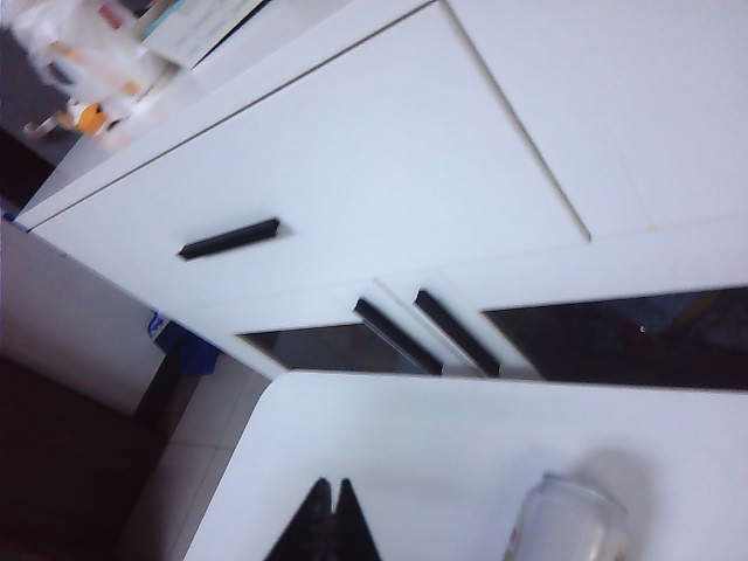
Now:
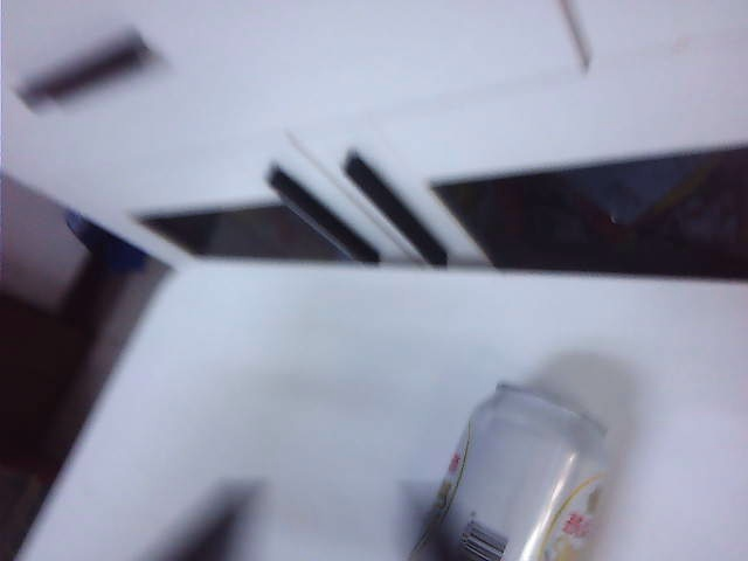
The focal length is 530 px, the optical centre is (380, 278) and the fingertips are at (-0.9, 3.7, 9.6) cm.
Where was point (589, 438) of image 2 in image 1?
[614, 515]
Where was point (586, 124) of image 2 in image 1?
[596, 273]
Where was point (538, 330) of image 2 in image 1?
[575, 430]
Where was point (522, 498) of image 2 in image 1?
[564, 560]
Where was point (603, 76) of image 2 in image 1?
[602, 246]
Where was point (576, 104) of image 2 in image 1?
[587, 261]
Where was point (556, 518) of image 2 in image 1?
out of view
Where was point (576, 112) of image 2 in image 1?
[588, 266]
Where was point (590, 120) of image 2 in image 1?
[599, 271]
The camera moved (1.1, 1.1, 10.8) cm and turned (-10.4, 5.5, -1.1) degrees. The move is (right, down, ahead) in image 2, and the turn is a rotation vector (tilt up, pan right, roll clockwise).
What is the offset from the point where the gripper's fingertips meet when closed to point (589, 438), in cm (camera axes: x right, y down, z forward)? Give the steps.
In image 1: (614, 515)
Lens distortion: small
With the camera's turn undone = (614, 515) rotated by (10.4, -5.5, 1.1) degrees = (540, 405)
Shift in x = 540 − 589 = -49 px
Pixels from centre = 540 − 380 = 160 px
Depth = (focal length × move right − pixels from centre × move ahead) / shift = (530 × 1.1 − 160 × 10.8) / (-49) = (583 − 1728) / (-49) = -1145 / (-49) = 23.4 cm
Right of the camera = (x − centre x) × depth / focal length = (589 − 380) × 23.4 / 530 = 9.2 cm
Down from the camera = (y − centre y) × depth / focal length = (438 − 278) × 23.4 / 530 = 7.1 cm
Offset = (right, down, depth) − fingertips = (9.2, 7.1, 23.4) − (-0.9, 3.7, 9.6) = (10.1, 3.4, 13.8) cm
If I closed now, would that point be between the fingertips? no
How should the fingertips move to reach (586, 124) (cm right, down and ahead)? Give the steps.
In image 1: (596, 273)
Lens distortion: small
With the camera's turn undone = (596, 273) rotated by (10.4, -5.5, 1.1) degrees = (543, 181)
Shift in y = 181 − 124 = 57 px
Pixels from centre = 181 − 278 = -97 px
Depth = (focal length × move down − pixels from centre × move ahead) / shift = (530 × 1.1 − (-97) × 10.8) / 57 = (583 − (-1047.6)) / 57 = 1630.6 / 57 = 28.6 cm
Right of the camera = (x − centre x) × depth / focal length = (586 − 380) × 28.6 / 530 = 11.1 cm
Down from the camera = (y − centre y) × depth / focal length = (124 − 278) × 28.6 / 530 = -8.3 cm
Offset = (right, down, depth) − fingertips = (11.1, -8.3, 28.6) − (-0.9, 3.7, 9.6) = (12.0, -12.0, 19.0) cm
If I closed now, would that point be between the fingertips? no
